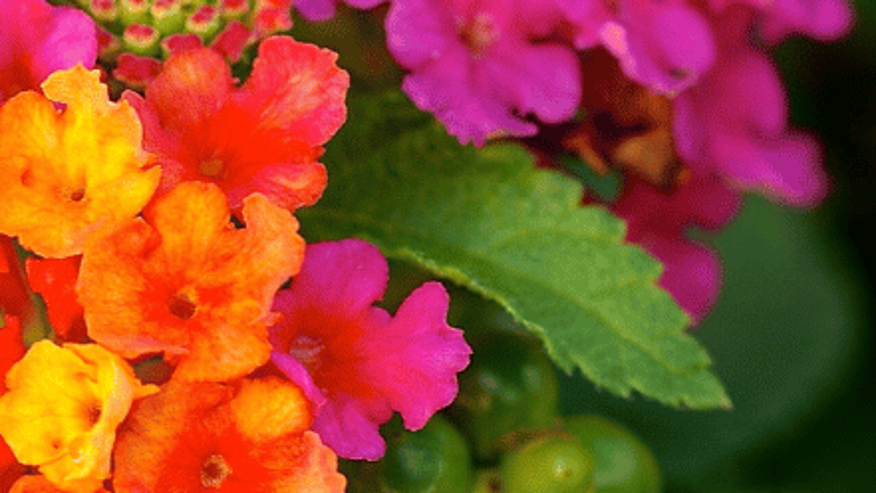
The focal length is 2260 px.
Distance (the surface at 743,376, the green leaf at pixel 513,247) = 4 cm.
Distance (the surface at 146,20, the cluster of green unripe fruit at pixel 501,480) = 3 cm.
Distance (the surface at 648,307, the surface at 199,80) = 2 cm.
